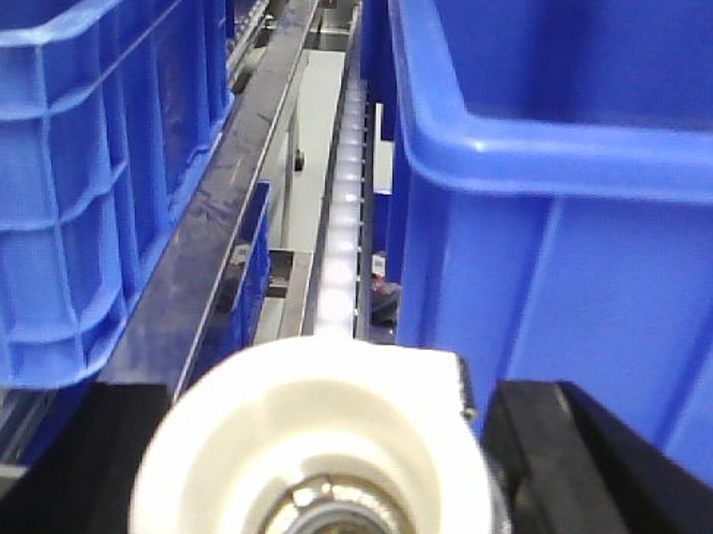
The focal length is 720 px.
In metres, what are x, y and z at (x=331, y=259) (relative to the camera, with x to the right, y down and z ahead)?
(-0.016, -0.005, 0.464)

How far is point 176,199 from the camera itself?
0.485m

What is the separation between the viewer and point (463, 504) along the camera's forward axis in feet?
0.278

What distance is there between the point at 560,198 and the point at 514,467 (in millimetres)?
140

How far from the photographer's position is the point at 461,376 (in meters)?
0.107

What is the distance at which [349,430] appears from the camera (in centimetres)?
9.8

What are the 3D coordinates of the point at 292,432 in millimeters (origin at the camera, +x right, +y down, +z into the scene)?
(-9, 22, 98)

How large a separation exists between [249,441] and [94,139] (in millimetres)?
259

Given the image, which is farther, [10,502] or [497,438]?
[497,438]

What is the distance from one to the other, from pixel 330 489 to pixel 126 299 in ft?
0.997

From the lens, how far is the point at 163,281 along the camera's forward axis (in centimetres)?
40.3

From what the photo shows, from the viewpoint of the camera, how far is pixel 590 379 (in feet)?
0.897

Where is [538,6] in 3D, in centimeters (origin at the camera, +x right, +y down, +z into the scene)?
(15.5, -22.3, 62.3)

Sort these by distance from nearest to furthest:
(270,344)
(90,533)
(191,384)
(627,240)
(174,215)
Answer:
(90,533)
(270,344)
(627,240)
(191,384)
(174,215)

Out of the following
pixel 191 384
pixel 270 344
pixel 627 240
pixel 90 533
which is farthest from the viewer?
pixel 191 384

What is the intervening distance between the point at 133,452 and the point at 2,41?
21.3 centimetres

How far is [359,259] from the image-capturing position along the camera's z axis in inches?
18.52

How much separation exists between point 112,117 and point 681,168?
0.805 ft

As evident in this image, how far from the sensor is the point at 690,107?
0.668 meters

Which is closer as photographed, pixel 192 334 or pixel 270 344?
pixel 270 344

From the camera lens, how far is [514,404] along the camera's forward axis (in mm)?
104

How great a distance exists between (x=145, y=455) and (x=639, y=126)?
2.127 feet

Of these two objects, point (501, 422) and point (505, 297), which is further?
point (505, 297)
